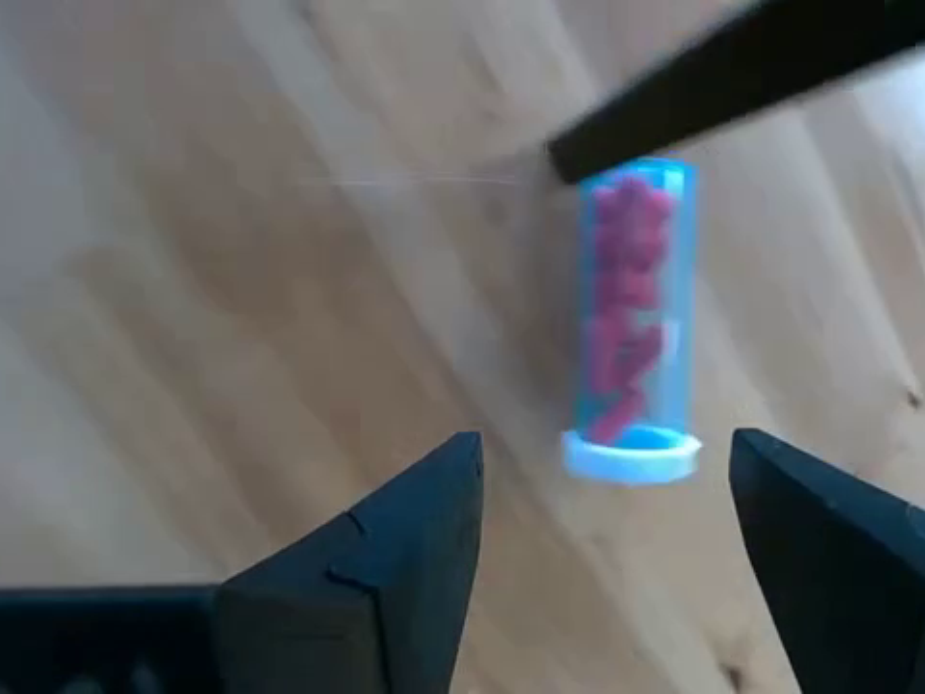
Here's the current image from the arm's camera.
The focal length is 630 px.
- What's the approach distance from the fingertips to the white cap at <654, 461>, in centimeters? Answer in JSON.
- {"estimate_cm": 1.3}
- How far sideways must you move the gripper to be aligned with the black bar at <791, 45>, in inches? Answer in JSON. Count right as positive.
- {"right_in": 0.6}
